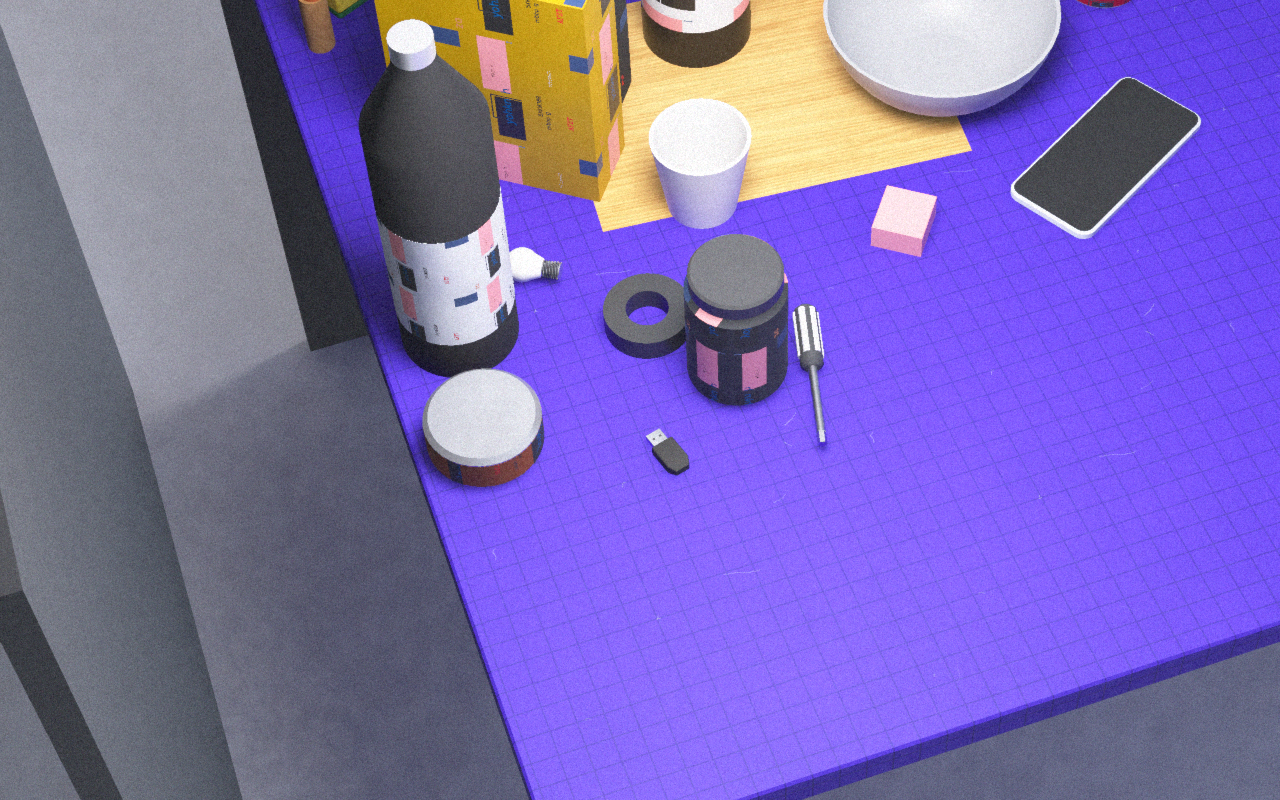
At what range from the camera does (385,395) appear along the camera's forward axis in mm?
2933

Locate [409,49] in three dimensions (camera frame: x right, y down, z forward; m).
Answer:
(-0.147, -0.224, 1.570)

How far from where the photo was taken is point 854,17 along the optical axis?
1.96 m

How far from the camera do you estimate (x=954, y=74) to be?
6.400ft

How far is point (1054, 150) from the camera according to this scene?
1.90 m

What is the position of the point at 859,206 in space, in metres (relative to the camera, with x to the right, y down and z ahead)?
(0.168, -0.148, 1.882)

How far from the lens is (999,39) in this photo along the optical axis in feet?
6.43

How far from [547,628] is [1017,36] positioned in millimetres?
635

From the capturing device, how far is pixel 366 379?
294.8 cm

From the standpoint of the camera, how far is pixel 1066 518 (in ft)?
5.61

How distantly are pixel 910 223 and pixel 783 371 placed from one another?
16.4 cm

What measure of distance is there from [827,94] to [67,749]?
0.92 meters

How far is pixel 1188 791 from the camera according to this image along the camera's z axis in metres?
2.59

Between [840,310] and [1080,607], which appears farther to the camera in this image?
[840,310]

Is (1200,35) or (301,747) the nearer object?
(1200,35)

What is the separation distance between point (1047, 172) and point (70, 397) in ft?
2.49

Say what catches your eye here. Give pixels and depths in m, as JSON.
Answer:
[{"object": "cup", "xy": [702, 150], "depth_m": 1.884}, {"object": "bottle", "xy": [439, 208], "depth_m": 1.648}]

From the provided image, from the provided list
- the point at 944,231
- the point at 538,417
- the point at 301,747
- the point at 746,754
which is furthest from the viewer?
the point at 301,747
